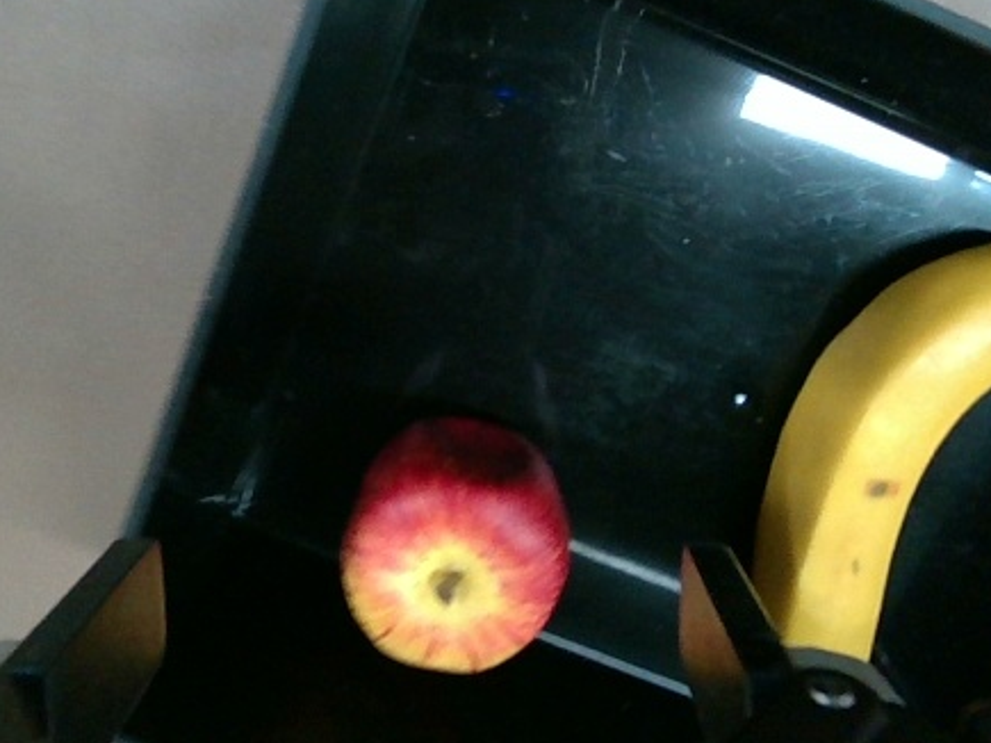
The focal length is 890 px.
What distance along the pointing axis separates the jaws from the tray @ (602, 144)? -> 5.1 in
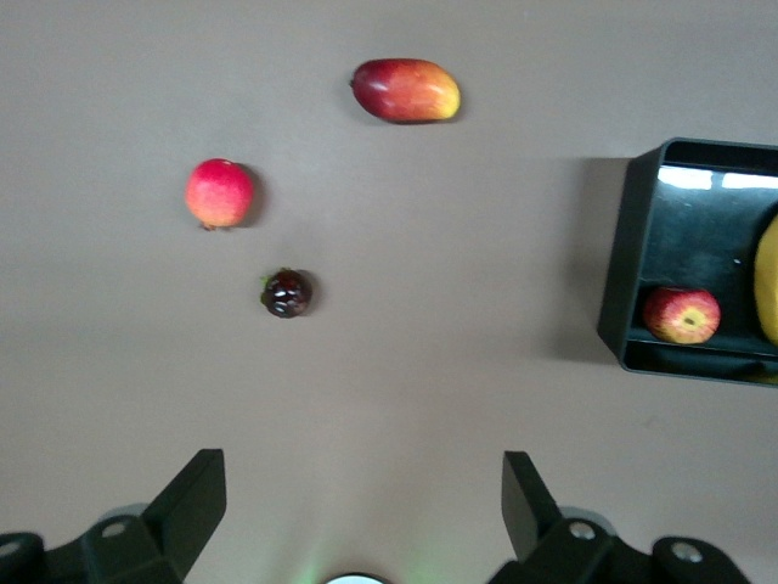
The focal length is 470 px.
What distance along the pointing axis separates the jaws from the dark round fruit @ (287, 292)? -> 16.2 in
